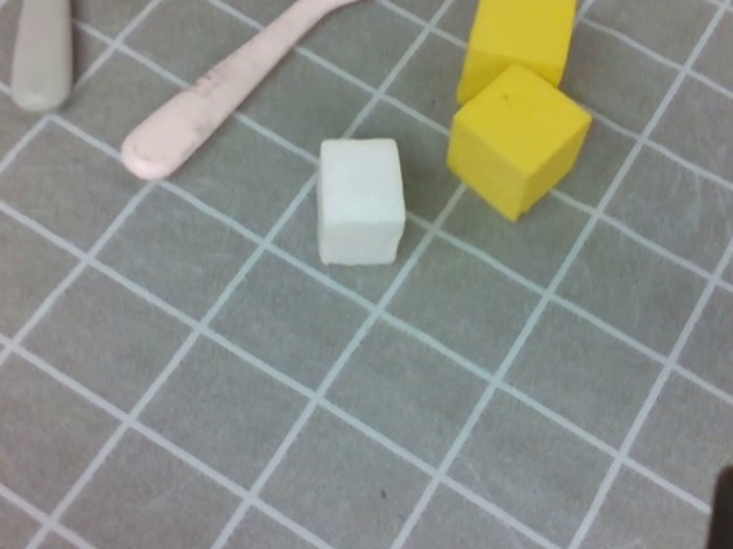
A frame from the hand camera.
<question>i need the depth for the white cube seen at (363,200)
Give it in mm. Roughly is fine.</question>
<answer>Around 335 millimeters</answer>
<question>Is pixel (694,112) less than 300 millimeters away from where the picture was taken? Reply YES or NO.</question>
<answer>NO</answer>
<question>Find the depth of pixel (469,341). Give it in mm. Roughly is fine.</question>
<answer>Around 356 millimeters</answer>
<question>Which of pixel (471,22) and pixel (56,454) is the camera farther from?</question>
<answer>Pixel (471,22)</answer>
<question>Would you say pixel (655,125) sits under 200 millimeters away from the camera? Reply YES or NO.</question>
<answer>NO</answer>
